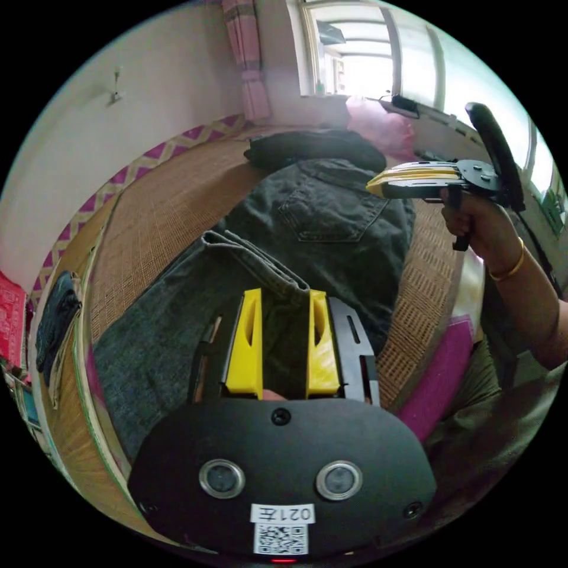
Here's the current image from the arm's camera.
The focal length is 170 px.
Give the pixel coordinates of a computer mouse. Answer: No computer mouse in view.
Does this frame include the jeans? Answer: Yep.
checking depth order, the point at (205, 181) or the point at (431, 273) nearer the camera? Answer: point at (431, 273)
